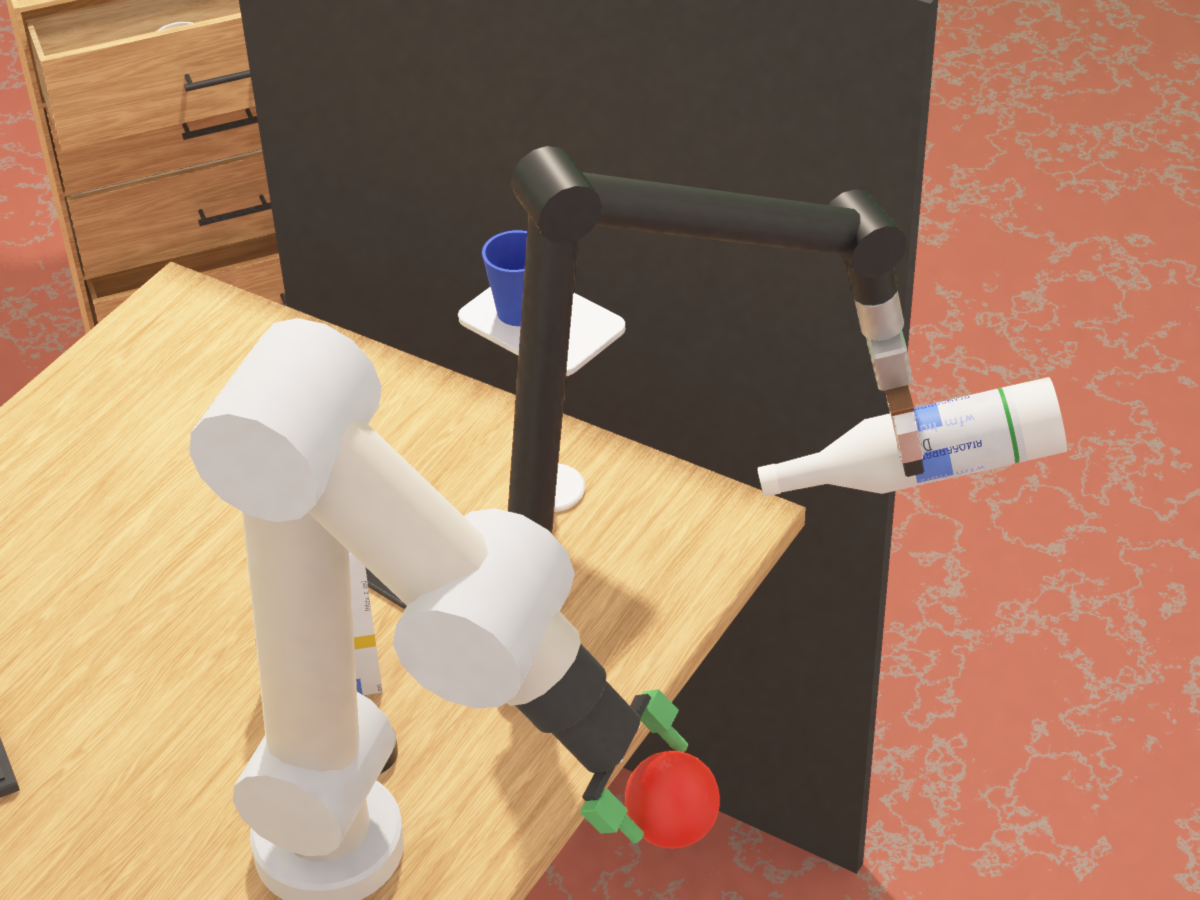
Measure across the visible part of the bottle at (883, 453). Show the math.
Real span ≈ 30.1 cm
Endpoints: (761, 482), (1060, 413)
Apparent span = sqrt((1060 - 761)^2 + (482 - 413)^2) = 307 px
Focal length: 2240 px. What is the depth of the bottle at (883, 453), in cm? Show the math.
Distance from the camera = focal length * real span / apparent span = 2240 * 30.1 / 307 = 219.6 cm
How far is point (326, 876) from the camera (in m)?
2.02
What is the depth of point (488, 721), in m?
2.20
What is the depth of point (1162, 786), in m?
3.23
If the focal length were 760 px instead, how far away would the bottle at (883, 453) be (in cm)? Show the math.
Distance from the camera = focal length * real span / apparent span = 760 * 30.1 / 307 = 74.5 cm
